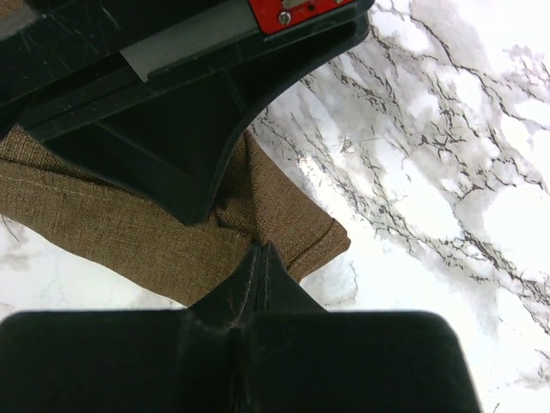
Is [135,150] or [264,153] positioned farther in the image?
[264,153]

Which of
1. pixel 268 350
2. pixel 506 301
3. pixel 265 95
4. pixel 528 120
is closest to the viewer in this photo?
pixel 268 350

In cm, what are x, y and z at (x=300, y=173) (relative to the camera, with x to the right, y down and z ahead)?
(1.2, -1.9, 18.1)

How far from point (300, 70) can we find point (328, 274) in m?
0.13

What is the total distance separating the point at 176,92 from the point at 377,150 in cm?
11.7

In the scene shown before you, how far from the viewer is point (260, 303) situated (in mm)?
85

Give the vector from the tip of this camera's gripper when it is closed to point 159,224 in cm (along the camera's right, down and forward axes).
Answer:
(-5.2, -1.2, 1.6)

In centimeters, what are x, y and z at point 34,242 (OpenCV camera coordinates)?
(-12.9, 1.8, 17.8)

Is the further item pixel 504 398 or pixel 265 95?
pixel 504 398

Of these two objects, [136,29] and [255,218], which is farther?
[255,218]

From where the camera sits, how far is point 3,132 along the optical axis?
78mm

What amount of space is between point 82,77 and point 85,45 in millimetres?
23

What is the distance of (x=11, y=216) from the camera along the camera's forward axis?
0.16 metres

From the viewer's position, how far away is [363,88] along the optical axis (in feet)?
0.58

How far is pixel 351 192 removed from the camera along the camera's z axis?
18.6cm

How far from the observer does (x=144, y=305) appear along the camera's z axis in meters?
0.19

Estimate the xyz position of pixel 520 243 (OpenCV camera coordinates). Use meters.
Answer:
(0.145, 0.021, 0.199)

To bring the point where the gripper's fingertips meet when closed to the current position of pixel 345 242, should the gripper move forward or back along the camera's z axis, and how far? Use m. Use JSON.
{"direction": "forward", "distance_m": 0.023}

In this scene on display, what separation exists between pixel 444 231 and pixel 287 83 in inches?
5.90

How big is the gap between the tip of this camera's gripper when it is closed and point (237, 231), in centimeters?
2.1

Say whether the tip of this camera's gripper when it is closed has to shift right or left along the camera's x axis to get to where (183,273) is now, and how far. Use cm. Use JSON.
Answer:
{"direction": "left", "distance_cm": 4.1}

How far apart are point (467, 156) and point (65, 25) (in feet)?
0.63

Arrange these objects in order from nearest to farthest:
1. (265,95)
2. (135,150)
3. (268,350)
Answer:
(268,350) → (265,95) → (135,150)

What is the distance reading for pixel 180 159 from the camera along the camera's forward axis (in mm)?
125

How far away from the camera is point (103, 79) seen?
3.22 inches

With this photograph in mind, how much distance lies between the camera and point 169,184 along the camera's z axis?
0.14 m

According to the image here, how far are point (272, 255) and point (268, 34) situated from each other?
0.275ft
